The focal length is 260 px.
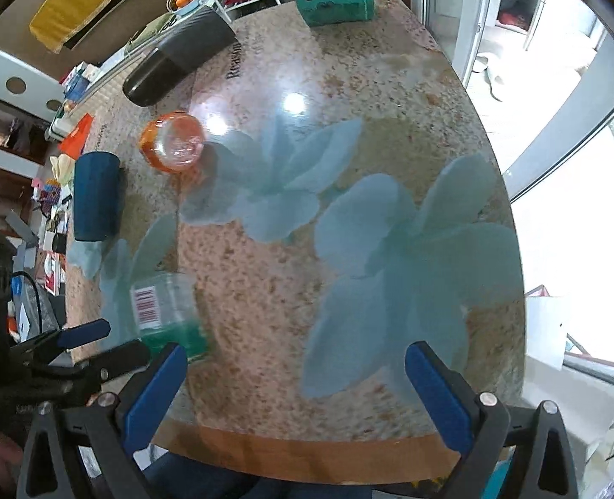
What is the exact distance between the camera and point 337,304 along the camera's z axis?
20.4 centimetres

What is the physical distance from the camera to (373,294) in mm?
198

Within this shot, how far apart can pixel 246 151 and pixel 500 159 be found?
112.7cm

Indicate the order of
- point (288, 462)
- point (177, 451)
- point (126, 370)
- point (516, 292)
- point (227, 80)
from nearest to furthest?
point (126, 370) → point (516, 292) → point (288, 462) → point (177, 451) → point (227, 80)

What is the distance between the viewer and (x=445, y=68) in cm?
20.9

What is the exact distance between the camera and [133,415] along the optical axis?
0.055 m

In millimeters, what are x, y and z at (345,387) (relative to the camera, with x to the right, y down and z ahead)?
(33, 113, 191)

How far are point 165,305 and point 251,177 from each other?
14.1 cm

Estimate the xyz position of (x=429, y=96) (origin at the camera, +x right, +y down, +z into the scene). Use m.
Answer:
(0.124, -0.157, 0.209)

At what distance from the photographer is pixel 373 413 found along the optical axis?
18.1 centimetres

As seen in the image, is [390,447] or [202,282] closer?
[390,447]

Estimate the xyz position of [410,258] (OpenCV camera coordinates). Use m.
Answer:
(0.082, 0.006, 0.195)

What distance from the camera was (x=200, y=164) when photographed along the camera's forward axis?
0.263m

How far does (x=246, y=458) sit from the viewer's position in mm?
199

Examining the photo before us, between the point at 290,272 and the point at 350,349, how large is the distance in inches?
3.18

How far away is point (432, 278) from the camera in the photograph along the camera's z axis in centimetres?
18.8

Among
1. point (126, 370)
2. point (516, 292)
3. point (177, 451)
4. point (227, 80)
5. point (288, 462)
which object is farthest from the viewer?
point (227, 80)

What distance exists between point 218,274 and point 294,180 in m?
0.112

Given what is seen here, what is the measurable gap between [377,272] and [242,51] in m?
0.346

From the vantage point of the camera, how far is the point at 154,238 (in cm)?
26.5

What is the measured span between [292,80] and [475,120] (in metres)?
0.199

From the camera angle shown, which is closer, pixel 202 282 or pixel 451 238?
pixel 451 238

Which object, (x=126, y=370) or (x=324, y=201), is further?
(x=324, y=201)
